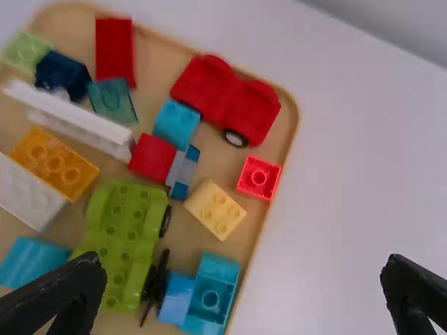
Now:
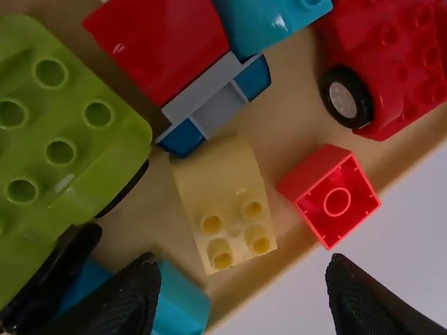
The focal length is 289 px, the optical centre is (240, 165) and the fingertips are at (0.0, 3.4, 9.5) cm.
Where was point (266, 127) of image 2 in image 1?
[212, 169]
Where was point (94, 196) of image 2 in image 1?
[155, 224]
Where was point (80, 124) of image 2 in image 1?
[140, 201]
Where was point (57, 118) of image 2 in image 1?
[132, 203]
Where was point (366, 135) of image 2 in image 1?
[252, 146]
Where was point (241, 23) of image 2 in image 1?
[175, 139]
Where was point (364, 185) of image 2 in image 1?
[264, 164]
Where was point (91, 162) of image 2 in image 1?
[149, 210]
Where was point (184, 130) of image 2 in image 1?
[177, 187]
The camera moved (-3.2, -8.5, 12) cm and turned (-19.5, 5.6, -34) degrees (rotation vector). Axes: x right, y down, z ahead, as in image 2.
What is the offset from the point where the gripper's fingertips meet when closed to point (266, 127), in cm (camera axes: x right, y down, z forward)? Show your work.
Match in image 1: (212, 169)
Lens distortion: small
Corrected for the turn = (212, 169) rotated by (19.5, -5.6, 34) degrees = (215, 46)
Disparity in y = 46 - 127 = -81 px
Pixels from centre = 46 - 165 = -119 px
Depth = (focal length · move down - pixels from centre · move ahead) / disparity = (289 · (-8.5) - (-119) · 12) / (-81) = (-2456.5 - (-1428)) / (-81) = -1028.5 / (-81) = 12.7 cm
Right of the camera = (x - centre x) · depth / focal length = (266 - 240) · 12.7 / 289 = 1.1 cm
Down from the camera = (y - centre y) · depth / focal length = (127 - 165) · 12.7 / 289 = -1.7 cm
Offset = (right, down, depth) - fingertips = (1.1, -1.7, 12.7) - (0.0, 3.4, 9.5) = (1.1, -5.1, 3.2) cm
Would the fingertips close on that exact spot? no
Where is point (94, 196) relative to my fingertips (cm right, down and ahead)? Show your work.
Match in image 1: (155, 224)
Lens distortion: small
Corrected for the turn = (155, 224) rotated by (19.5, -5.6, 34) degrees = (132, 61)
Disparity in y = 61 - 196 = -135 px
Pixels from centre = 61 - 165 = -104 px
Depth = (focal length · move down - pixels from centre · move ahead) / disparity = (289 · (-8.5) - (-104) · 12) / (-135) = (-2456.5 - (-1248)) / (-135) = -1208.5 / (-135) = 9.0 cm
Right of the camera = (x - centre x) · depth / focal length = (94 - 240) · 9.0 / 289 = -4.5 cm
Down from the camera = (y - centre y) · depth / focal length = (196 - 165) · 9.0 / 289 = 1.0 cm
Offset = (right, down, depth) - fingertips = (-4.5, 1.0, 9.0) - (0.0, 3.4, 9.5) = (-4.5, -2.4, -0.5) cm
Would the fingertips close on that exact spot? no
